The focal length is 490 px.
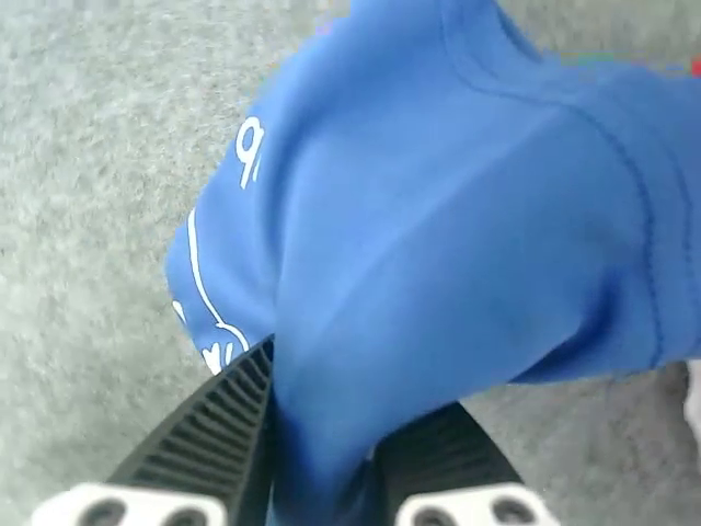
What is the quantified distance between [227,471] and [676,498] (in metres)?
0.208

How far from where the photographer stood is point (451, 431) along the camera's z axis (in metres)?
0.094

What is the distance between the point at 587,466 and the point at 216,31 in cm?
29.0

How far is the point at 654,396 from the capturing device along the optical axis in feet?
0.696

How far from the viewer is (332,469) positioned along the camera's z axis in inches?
3.83

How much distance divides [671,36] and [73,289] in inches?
13.22

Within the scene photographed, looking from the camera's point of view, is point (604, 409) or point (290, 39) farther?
point (290, 39)

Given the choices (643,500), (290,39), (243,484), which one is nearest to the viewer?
(243,484)

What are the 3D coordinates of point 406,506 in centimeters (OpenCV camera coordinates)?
(0.7, 3.7, 7.5)

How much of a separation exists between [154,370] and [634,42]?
0.948 ft

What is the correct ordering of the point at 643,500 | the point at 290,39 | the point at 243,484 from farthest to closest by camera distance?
the point at 290,39 > the point at 643,500 > the point at 243,484

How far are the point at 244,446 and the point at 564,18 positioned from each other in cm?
23.4

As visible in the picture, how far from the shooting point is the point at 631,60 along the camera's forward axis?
0.726 ft

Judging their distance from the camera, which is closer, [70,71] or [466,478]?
[466,478]

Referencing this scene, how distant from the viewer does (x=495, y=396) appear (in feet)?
0.748

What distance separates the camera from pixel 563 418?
8.67 inches

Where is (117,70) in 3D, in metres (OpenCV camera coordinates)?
(-0.144, -0.114, 0.293)

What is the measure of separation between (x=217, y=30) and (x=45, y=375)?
0.223 metres

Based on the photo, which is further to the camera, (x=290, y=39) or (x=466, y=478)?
(x=290, y=39)

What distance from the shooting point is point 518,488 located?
0.080 meters

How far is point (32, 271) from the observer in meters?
0.300

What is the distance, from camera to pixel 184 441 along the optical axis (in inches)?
3.52

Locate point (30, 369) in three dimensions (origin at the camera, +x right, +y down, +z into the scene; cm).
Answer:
(-19.6, 6.3, 29.4)
